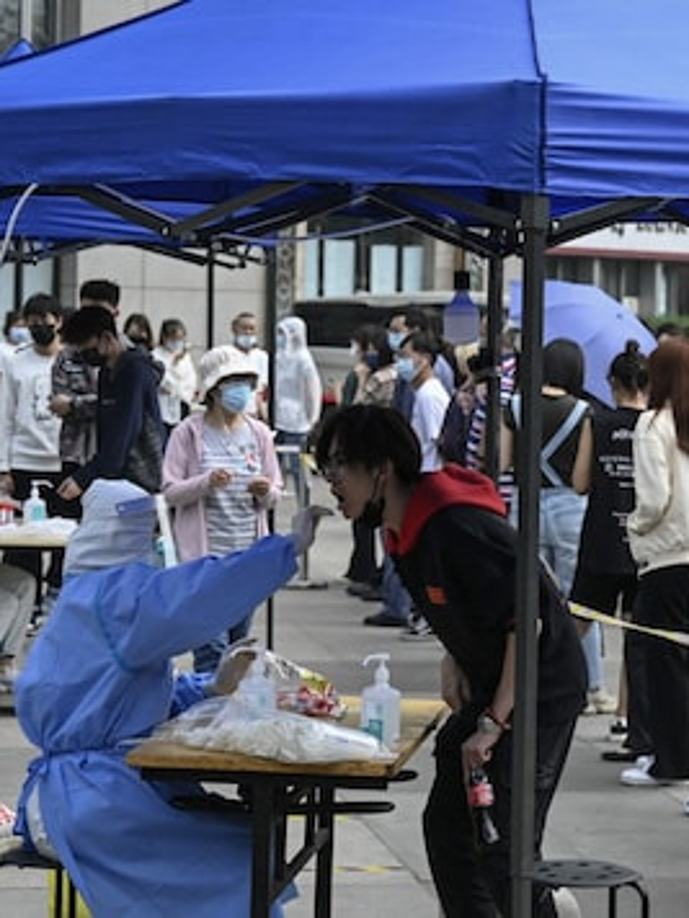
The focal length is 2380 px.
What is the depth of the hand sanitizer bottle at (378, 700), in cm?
647.3
